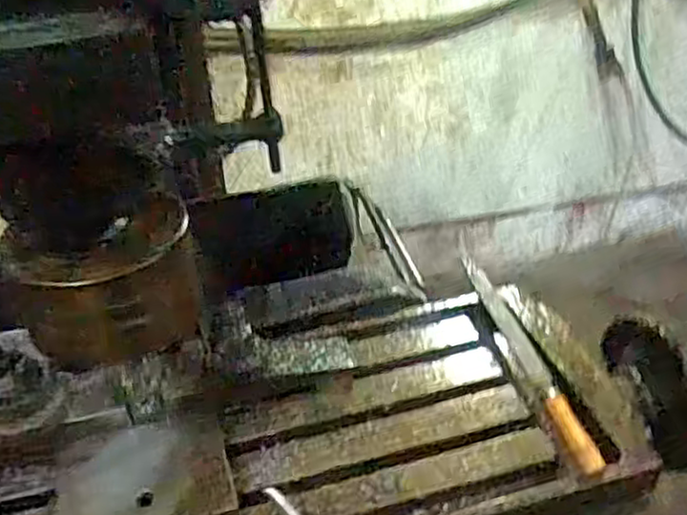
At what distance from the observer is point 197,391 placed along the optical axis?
58.2 centimetres

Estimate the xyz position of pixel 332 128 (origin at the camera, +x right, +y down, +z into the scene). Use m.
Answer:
(-0.028, -0.328, 1.810)

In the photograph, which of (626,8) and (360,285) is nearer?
(360,285)

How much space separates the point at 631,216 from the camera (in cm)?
222.2

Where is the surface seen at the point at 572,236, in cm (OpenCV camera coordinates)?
(71.3, -6.4, 222.8)

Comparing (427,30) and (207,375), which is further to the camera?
(427,30)

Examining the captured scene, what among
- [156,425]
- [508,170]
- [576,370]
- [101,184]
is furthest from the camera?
[508,170]

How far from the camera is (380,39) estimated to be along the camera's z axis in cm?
170.6

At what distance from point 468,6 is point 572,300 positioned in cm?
108.3

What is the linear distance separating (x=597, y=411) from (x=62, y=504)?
1.437 feet

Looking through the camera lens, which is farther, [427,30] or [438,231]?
[438,231]

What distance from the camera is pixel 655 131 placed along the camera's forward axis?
200.9 centimetres

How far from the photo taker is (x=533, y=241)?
2204mm

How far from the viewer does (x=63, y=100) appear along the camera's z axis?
1.503ft

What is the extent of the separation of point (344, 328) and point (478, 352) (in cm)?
13.3

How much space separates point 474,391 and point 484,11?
1.319 meters

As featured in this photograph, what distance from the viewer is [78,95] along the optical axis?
46.2 cm

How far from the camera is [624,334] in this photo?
724 mm

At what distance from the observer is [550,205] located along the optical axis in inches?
84.07

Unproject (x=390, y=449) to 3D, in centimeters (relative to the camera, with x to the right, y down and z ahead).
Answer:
(3.9, 15.8, 58.6)

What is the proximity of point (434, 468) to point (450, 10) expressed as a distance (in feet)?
4.534

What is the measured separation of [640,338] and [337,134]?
1224 millimetres

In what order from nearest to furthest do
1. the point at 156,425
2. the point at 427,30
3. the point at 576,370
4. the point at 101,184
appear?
1. the point at 101,184
2. the point at 156,425
3. the point at 576,370
4. the point at 427,30
